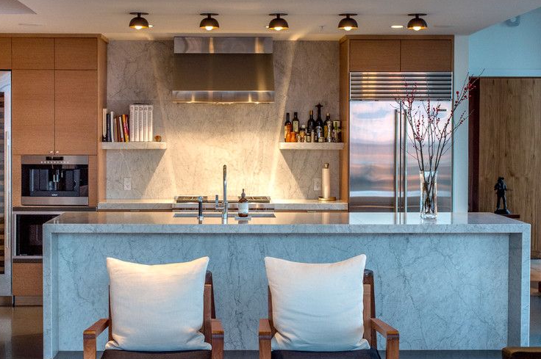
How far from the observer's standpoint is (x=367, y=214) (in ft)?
18.6

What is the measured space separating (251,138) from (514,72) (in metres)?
2.75

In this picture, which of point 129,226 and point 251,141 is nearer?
point 129,226

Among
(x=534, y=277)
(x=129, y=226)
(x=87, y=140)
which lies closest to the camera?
(x=129, y=226)

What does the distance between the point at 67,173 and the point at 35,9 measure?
1.92m

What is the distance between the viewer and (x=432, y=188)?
16.9ft

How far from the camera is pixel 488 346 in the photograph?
5.38m

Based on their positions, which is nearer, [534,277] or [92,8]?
[92,8]

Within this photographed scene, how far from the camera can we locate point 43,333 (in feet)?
18.2

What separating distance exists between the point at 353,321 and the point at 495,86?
6.82 metres

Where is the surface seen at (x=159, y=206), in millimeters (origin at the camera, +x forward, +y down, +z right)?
(7140, 268, -1088)

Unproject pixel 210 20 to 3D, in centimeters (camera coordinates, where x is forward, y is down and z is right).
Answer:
(566, -124, -47)

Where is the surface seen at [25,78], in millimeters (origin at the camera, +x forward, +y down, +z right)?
(6915, -970, -2360)

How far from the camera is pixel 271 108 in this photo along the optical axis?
7.73m

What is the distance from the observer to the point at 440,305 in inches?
209

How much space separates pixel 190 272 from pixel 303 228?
4.35 ft

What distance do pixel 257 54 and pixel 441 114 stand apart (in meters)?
1.90

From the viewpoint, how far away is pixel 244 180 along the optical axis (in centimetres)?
778

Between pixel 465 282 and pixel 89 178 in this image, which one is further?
pixel 89 178

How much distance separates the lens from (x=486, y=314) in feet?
17.5

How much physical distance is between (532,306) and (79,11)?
490 centimetres

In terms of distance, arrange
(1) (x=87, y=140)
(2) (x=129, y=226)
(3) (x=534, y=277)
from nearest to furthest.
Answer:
(2) (x=129, y=226) < (1) (x=87, y=140) < (3) (x=534, y=277)

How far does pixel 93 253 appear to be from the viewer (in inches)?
203
